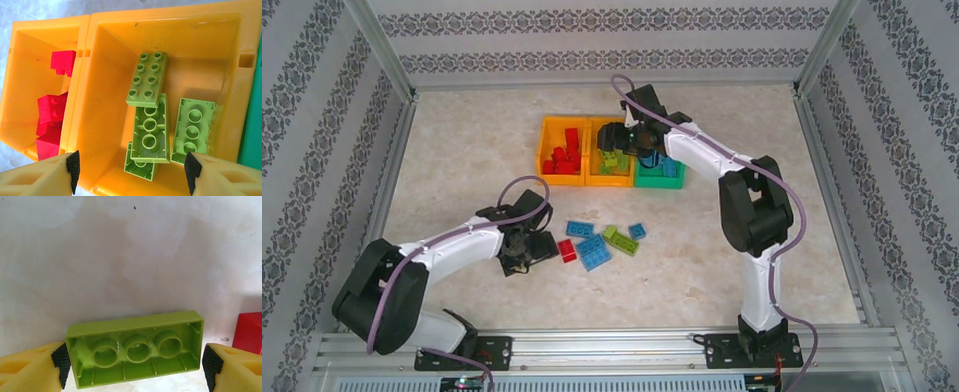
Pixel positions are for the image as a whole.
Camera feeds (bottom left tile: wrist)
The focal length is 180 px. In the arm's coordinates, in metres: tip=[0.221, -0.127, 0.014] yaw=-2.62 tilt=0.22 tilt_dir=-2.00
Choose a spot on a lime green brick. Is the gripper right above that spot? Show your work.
Lime green brick: at (135, 348)
Where the gripper would land: (136, 350)
Error right in the image ≈ -0.001 m
Error up in the image ≈ 0.004 m
Image right, in the arm's axes = (cos(yaw), sin(yaw)) = (cos(-2.62), sin(-2.62)) = (-0.867, -0.498)
Image up, in the arm's axes = (-sin(yaw), cos(yaw)) = (0.498, -0.867)
Move = error right × image right + error up × image up = -0.001 × (-0.867, -0.498) + 0.004 × (0.498, -0.867) = (0.003, -0.003) m
Target = tip + move = (0.221, -0.127) + (0.003, -0.003) = (0.224, -0.130) m
Length of the move = √(0.003² + (-0.003)²) = 0.004 m
Lined up (within 0.02 m)? 0.004 < 0.02, so yes
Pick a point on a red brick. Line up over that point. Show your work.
Red brick: at (257, 332)
Where the gripper would land: (136, 350)
Error right in the image ≈ 0.062 m
Error up in the image ≈ 0.012 m
Image right, in the arm's axes = (cos(yaw), sin(yaw)) = (cos(-2.62), sin(-2.62)) = (-0.867, -0.498)
Image up, in the arm's axes = (-sin(yaw), cos(yaw)) = (0.498, -0.867)
Move = error right × image right + error up × image up = 0.062 × (-0.867, -0.498) + 0.012 × (0.498, -0.867) = (-0.048, -0.041) m
Target = tip + move = (0.221, -0.127) + (-0.048, -0.041) = (0.173, -0.168) m
Length of the move = √((-0.048)² + (-0.041)²) = 0.063 m
Lined up already (within 0.02 m)? 0.063 ≥ 0.02, so no
